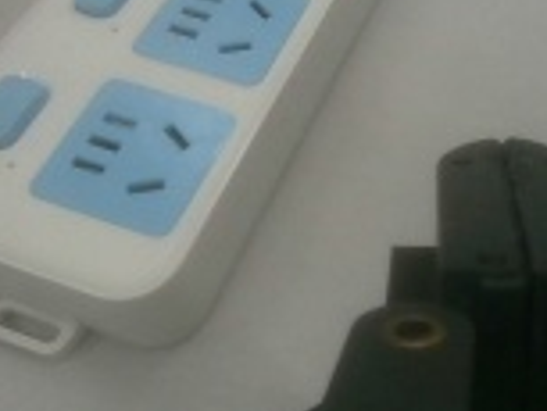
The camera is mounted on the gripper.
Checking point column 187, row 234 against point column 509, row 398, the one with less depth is point column 509, row 398.
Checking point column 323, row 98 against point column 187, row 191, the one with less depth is point column 187, row 191.
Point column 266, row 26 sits 20 centimetres from the camera.
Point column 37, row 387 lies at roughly 19 centimetres from the camera.
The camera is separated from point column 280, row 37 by 19 centimetres.
